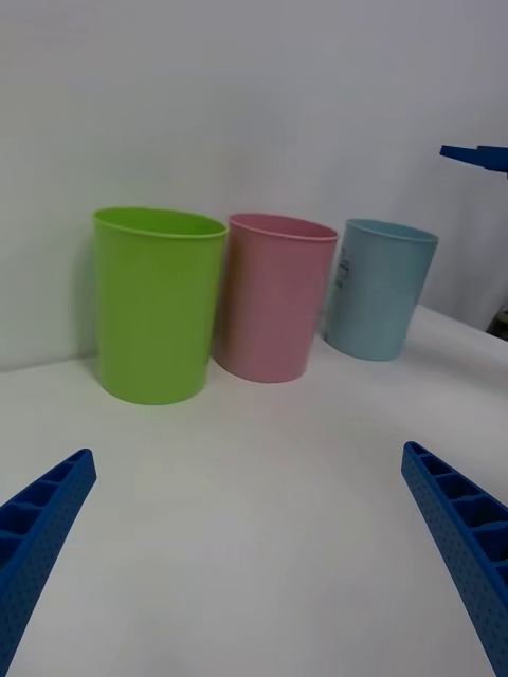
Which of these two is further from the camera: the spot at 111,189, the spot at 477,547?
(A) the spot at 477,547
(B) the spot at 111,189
B
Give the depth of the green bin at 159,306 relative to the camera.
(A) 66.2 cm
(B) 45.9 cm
B
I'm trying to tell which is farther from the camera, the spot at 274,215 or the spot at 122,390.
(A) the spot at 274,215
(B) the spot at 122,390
A
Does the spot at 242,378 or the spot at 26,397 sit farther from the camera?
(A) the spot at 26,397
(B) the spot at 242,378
B
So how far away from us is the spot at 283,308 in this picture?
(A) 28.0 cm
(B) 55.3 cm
B
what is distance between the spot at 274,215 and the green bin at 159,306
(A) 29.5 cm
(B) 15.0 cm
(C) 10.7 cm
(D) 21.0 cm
A
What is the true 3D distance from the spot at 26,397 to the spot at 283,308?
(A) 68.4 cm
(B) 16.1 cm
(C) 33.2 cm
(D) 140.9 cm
C
